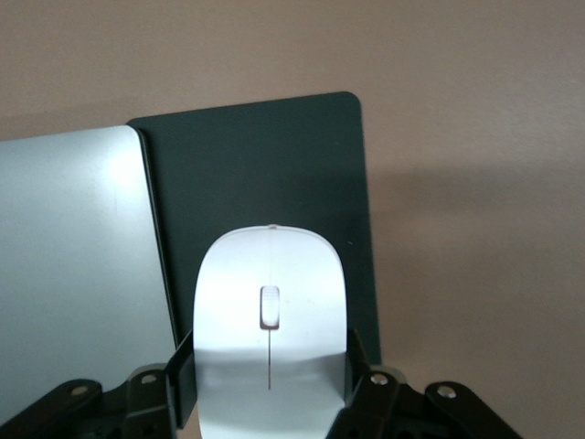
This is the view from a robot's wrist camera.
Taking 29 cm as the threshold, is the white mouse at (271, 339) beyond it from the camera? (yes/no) No.
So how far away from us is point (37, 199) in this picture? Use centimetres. 24.0 cm.
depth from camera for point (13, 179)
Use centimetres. 23.9 cm.
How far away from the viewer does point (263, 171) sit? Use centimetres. 24.1 cm.
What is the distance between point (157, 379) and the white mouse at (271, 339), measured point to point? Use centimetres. 4.0 cm.
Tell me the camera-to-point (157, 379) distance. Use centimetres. 11.7 cm.
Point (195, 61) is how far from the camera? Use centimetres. 23.4 cm.
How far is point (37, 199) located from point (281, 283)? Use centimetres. 20.7 cm.
